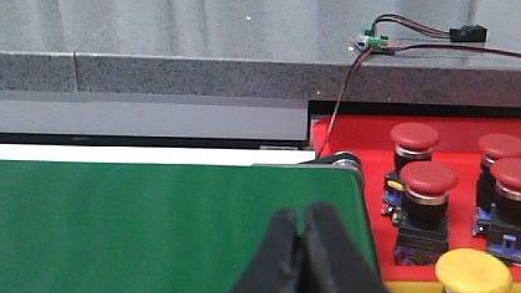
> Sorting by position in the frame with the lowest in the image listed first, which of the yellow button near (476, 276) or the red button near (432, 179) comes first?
the yellow button
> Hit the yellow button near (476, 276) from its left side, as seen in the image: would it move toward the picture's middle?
no
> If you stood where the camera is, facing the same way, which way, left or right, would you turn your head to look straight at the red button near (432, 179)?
right
